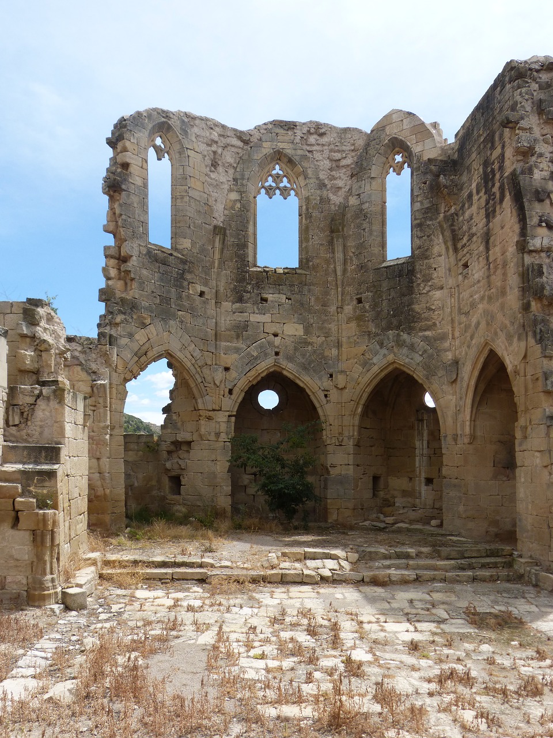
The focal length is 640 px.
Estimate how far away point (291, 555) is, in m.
9.391
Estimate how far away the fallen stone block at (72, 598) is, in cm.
669.5
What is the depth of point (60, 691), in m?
4.531
